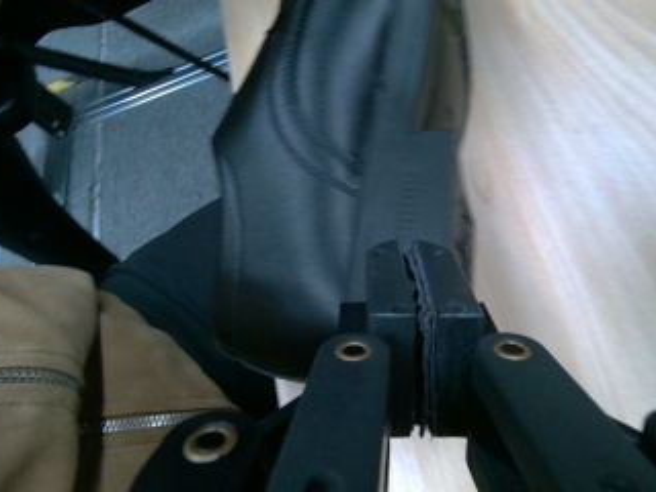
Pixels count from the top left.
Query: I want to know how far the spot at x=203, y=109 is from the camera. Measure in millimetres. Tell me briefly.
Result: The camera is 1225mm from the spot at x=203, y=109.
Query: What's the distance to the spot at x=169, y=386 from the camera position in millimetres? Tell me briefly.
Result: It's about 253mm away.
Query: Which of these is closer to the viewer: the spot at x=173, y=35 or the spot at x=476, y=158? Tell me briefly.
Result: The spot at x=476, y=158 is closer.
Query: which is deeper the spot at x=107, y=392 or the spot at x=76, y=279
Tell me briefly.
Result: It's the spot at x=76, y=279.
